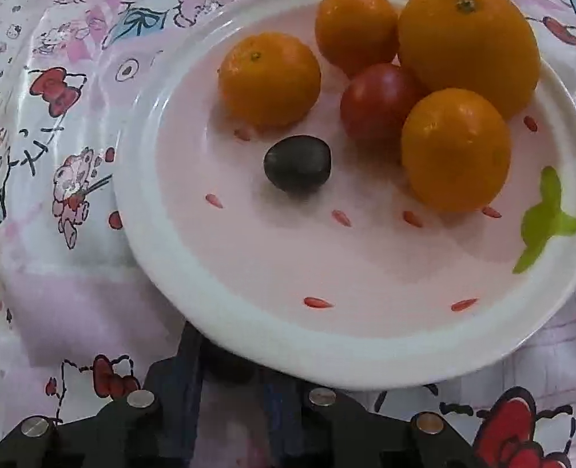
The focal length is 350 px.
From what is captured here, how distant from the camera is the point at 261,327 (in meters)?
0.10

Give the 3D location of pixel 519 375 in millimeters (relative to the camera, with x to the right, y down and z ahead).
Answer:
(81, 46, 94)

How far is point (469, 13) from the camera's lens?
0.10 metres

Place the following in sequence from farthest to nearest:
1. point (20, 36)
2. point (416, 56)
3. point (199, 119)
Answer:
point (20, 36) → point (199, 119) → point (416, 56)

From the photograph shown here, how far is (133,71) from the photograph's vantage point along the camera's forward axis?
0.17m

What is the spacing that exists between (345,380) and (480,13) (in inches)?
5.13

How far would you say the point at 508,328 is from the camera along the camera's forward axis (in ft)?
0.28

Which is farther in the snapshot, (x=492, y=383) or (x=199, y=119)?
(x=199, y=119)

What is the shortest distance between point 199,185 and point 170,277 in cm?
4.9

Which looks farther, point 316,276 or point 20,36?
point 20,36

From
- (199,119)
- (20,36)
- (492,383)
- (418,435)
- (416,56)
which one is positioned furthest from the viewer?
(20,36)

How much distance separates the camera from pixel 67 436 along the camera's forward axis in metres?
0.06

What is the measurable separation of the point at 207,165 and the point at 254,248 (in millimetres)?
45

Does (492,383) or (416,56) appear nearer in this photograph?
(492,383)

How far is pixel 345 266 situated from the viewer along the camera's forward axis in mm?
124

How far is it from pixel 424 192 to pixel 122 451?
11.4cm

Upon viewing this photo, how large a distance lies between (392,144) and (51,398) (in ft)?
0.61

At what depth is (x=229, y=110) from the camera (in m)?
0.16

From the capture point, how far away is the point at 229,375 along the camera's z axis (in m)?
0.12

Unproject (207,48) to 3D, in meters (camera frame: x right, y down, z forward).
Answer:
(-0.038, -0.095, 0.160)

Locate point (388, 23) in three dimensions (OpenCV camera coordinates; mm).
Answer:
(47, -91, 130)

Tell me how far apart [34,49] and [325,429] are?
29.5 cm

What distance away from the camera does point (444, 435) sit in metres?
0.07
